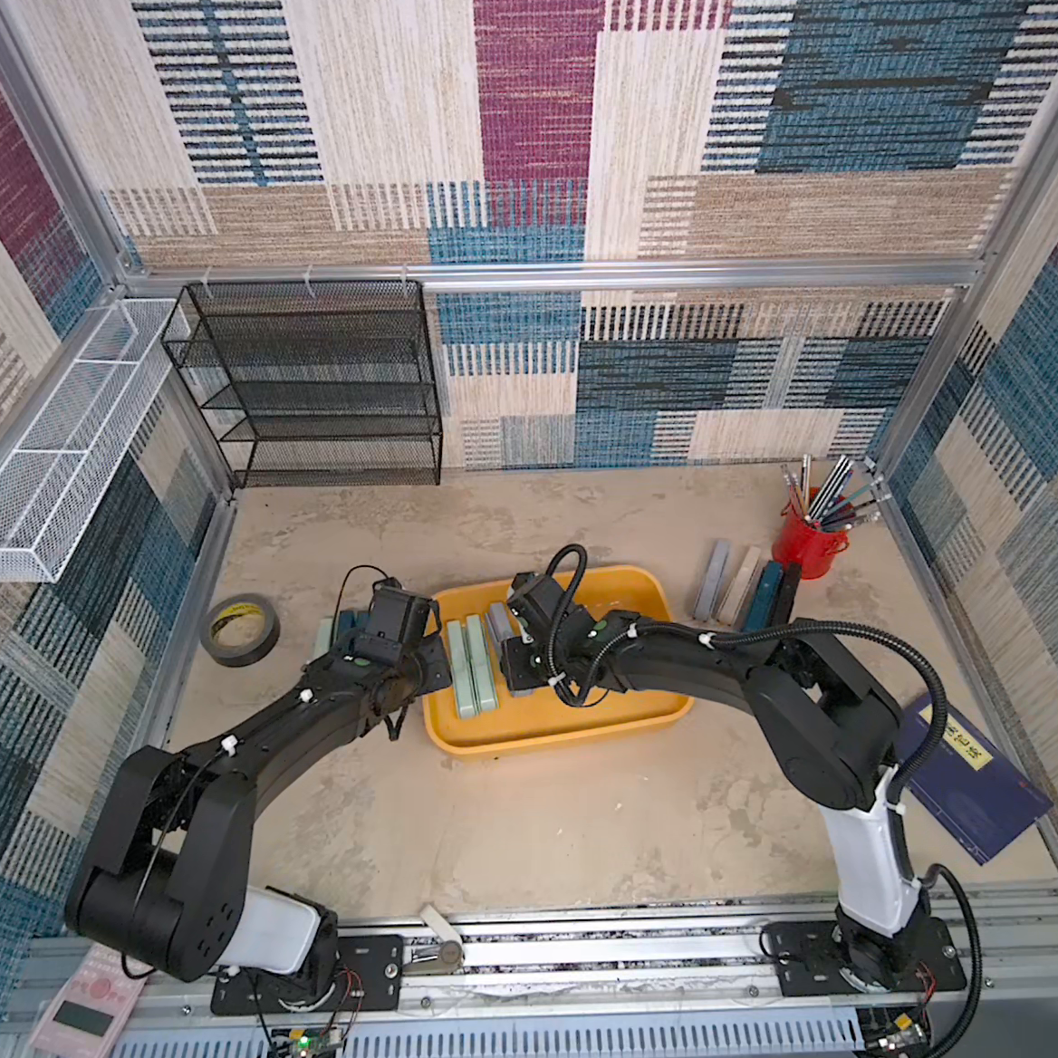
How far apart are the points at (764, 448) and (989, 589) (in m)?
0.421
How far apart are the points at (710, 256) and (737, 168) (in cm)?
12.4
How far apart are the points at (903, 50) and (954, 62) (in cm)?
6.5
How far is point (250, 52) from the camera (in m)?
0.752
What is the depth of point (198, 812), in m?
0.441
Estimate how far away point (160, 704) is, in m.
1.012
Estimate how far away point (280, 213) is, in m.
0.897
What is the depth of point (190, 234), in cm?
91.4
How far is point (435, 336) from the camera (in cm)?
106.1
